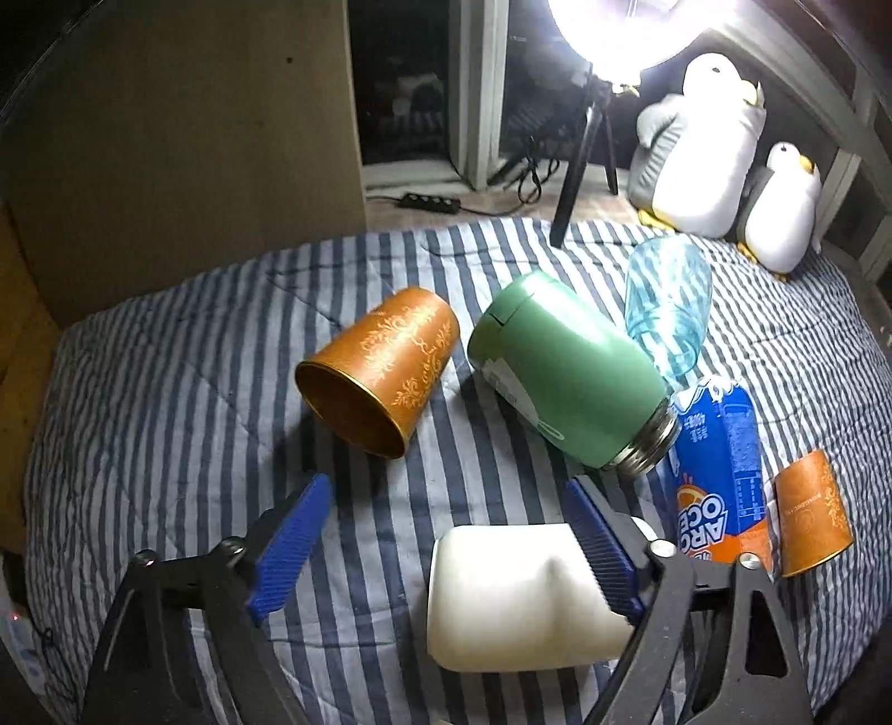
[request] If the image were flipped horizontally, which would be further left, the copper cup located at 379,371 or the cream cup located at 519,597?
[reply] the cream cup
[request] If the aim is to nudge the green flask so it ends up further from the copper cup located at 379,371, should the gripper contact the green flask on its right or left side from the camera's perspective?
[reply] left
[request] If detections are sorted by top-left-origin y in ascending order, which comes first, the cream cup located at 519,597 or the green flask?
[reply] the green flask
